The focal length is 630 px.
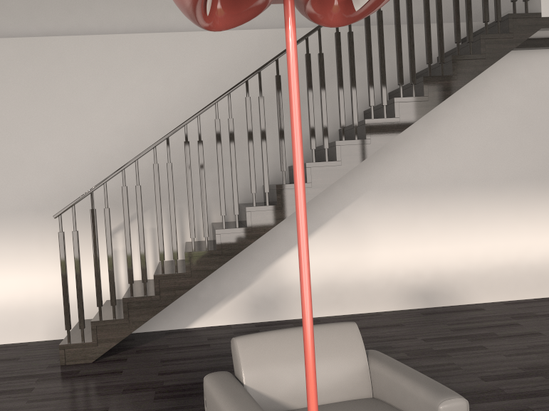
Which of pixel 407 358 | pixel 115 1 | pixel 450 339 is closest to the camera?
pixel 407 358

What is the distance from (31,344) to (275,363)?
3979mm

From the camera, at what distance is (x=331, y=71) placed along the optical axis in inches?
257

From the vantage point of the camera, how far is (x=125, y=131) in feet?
20.6

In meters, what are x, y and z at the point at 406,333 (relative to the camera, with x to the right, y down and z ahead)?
(1.19, 1.16, 5.71)

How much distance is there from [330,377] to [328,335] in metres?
0.20

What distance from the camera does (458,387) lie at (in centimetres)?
423

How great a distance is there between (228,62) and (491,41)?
8.26 ft

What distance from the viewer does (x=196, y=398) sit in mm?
4294

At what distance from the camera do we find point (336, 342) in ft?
10.2

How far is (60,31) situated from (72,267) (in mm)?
2769

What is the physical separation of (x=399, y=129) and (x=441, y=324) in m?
1.90

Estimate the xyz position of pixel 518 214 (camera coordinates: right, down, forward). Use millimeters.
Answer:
(2632, 96, 6851)

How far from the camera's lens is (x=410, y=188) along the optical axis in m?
6.69

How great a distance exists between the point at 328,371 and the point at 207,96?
3.96 meters

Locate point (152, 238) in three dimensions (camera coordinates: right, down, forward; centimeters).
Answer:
(-124, 33, 635)

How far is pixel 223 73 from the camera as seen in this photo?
21.0ft

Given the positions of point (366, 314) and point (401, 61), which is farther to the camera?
point (366, 314)

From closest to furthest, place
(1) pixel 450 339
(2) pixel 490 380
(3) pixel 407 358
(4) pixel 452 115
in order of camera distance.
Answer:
1. (2) pixel 490 380
2. (3) pixel 407 358
3. (1) pixel 450 339
4. (4) pixel 452 115

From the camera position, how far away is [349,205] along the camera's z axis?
6.60 m

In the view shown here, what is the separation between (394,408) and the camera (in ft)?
9.29

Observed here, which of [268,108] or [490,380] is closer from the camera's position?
[490,380]

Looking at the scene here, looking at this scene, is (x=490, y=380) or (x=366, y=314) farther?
(x=366, y=314)
